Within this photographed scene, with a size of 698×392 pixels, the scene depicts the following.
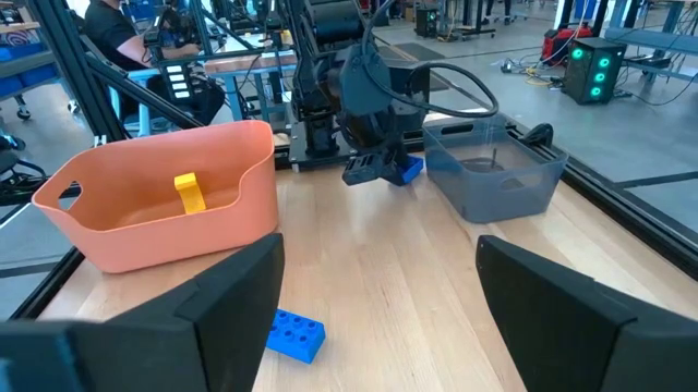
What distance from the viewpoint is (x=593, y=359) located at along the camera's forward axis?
6.2 centimetres

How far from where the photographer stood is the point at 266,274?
0.305 ft

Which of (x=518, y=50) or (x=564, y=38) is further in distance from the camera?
(x=518, y=50)

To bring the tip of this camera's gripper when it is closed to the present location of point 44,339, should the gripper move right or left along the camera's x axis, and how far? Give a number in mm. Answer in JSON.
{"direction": "left", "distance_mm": 41}

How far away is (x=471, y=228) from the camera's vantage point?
466mm

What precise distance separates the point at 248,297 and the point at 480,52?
5.330m

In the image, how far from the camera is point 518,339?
0.085 m

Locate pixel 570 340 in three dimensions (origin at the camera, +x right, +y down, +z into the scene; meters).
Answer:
(0.043, 0.028, 0.067)

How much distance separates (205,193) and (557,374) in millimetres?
570

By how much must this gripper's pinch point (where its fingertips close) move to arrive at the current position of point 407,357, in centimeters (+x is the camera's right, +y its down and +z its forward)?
(4.3, 12.9, 20.6)

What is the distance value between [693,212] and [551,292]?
2.324m

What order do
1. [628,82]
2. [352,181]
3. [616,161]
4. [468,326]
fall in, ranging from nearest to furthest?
[468,326] < [352,181] < [616,161] < [628,82]

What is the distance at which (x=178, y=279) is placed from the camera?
427 millimetres

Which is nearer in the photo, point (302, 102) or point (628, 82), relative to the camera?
point (302, 102)

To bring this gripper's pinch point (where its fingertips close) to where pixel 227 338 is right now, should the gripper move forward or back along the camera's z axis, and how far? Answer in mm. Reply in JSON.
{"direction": "back", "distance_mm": 37}

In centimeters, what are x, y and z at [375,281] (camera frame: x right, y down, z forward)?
(3.2, 9.9, 39.7)

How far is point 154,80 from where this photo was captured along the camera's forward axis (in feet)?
5.909

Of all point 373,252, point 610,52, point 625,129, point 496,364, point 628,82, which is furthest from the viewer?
point 628,82

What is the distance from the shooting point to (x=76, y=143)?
10.057ft

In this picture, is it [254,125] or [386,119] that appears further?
[254,125]

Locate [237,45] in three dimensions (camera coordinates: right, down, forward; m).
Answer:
(-0.594, -0.801, 1.893)

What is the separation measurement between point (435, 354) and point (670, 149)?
9.303ft

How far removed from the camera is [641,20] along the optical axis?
127.66 inches

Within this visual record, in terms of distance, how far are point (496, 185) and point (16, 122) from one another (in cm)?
477.9

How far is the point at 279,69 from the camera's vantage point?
5.812ft

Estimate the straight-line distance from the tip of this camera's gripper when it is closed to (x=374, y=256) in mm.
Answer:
330
